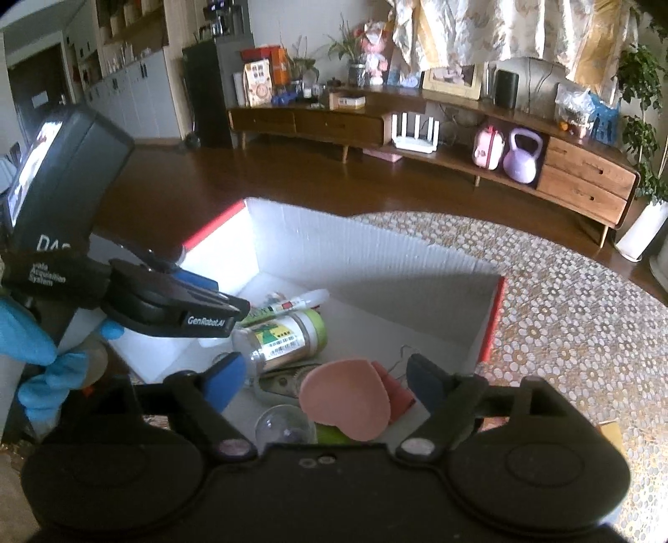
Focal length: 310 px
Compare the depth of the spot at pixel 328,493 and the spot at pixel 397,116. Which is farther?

The spot at pixel 397,116

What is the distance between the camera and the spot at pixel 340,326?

Roughly 33 centimeters

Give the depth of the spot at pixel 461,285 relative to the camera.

Roughly 25 centimeters

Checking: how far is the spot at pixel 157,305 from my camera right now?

Roughly 12 centimeters

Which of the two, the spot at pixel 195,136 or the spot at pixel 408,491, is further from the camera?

The spot at pixel 195,136

